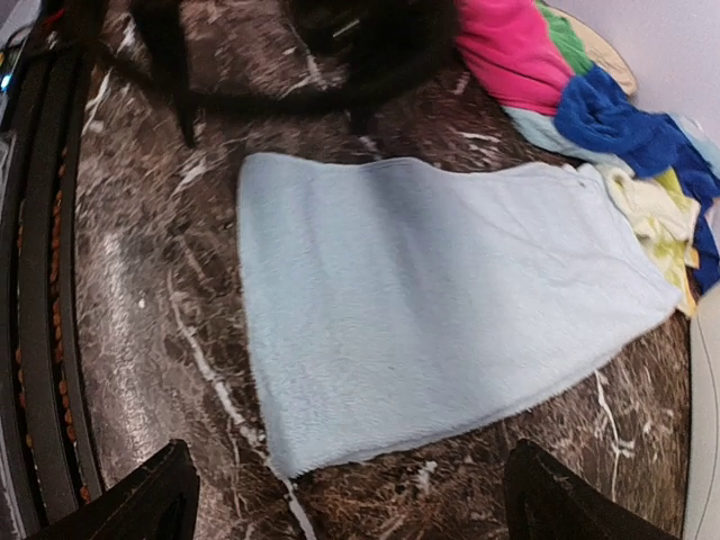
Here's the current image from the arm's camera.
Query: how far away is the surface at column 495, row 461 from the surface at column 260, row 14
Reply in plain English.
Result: I'd say 0.421 m.
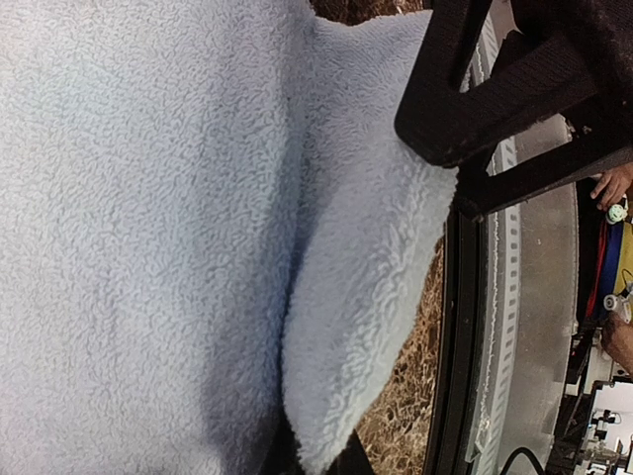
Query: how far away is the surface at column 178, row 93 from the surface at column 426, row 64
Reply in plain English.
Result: I'd say 0.058 m.
